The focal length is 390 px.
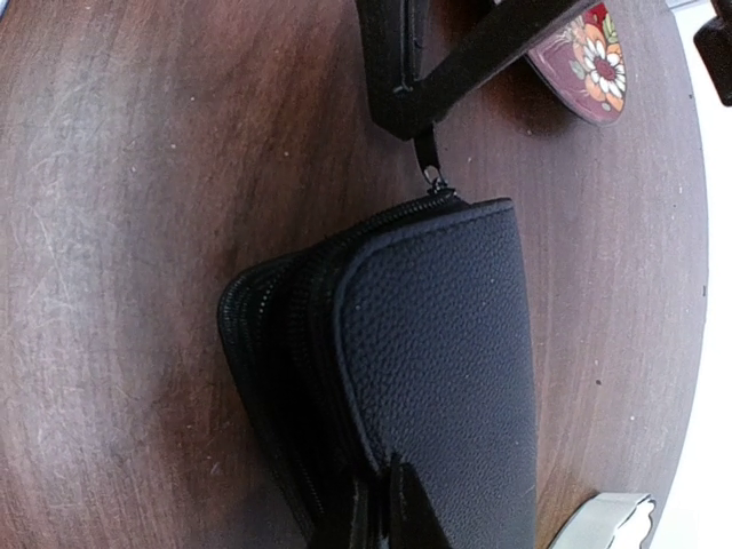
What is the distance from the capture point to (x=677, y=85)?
14.35 inches

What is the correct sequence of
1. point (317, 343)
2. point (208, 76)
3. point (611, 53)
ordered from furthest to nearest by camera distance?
point (611, 53), point (208, 76), point (317, 343)

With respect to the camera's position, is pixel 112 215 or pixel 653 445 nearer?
pixel 112 215

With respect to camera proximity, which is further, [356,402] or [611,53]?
[611,53]

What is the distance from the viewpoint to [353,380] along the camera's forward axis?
0.266 ft

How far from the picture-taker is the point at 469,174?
0.157m

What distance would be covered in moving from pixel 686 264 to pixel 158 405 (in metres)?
0.490

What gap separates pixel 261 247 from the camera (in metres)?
0.115

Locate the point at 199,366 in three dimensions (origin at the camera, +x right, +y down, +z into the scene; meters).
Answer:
(-0.051, 0.028, 0.106)

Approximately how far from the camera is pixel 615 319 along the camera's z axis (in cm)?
23.3

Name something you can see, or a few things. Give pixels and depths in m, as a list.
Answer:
- red flowered plate [586, 63]: 0.204 m

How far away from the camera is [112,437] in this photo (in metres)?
0.091

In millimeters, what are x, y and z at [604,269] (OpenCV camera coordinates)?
(151, -2, 221)

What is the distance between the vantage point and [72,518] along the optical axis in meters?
0.081

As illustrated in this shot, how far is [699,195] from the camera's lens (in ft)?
1.275

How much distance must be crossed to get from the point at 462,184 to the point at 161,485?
0.158 metres

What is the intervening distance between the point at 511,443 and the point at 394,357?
7.8 centimetres

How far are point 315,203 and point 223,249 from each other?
33 mm
